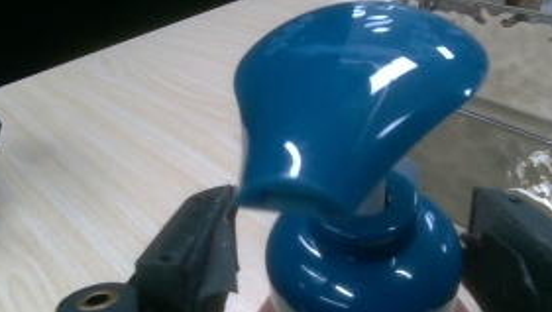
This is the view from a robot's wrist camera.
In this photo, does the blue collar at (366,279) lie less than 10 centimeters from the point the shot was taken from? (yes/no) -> yes
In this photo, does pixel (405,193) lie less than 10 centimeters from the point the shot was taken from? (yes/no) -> yes
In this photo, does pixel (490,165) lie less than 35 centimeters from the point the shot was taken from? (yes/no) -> yes
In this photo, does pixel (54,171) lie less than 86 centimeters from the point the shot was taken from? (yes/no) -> yes
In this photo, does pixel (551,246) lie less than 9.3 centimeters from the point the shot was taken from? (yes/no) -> yes
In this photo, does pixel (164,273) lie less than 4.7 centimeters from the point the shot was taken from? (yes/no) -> no
